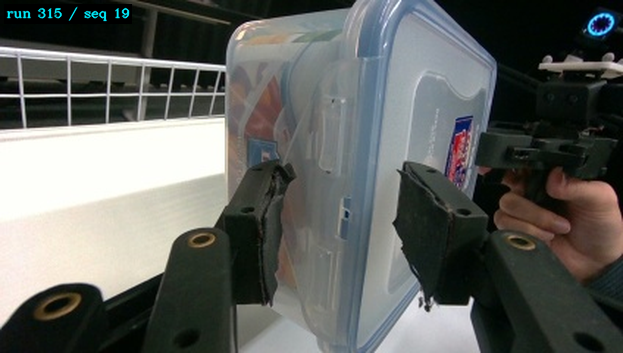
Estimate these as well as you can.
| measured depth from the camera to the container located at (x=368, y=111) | 3.6 inches. |
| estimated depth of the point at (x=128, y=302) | 2.4 inches. |
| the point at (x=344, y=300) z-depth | 4.3 inches. |
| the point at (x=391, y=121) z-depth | 4.0 inches. |
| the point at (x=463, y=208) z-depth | 2.9 inches. |
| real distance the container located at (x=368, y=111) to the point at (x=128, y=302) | 2.9 inches. |
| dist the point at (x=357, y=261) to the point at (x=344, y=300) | 0.7 inches. |
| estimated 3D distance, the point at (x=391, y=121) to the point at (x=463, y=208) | 1.5 inches. |
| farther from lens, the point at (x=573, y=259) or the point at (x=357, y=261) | The point at (x=573, y=259). |
